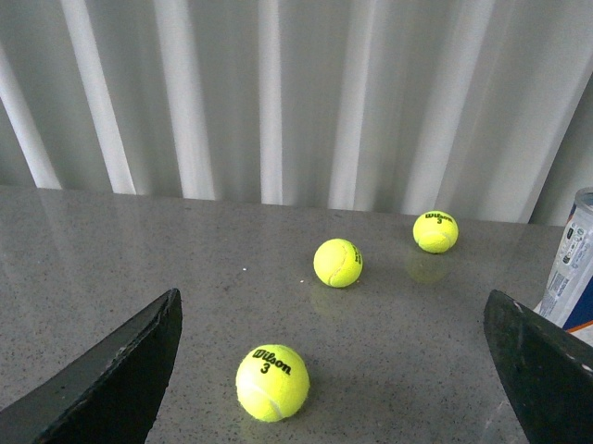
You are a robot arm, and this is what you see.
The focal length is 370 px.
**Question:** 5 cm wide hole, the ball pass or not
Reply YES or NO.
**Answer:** NO.

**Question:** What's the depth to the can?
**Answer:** The depth is 33.1 cm.

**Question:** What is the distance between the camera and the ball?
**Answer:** Close to 32.2 cm.

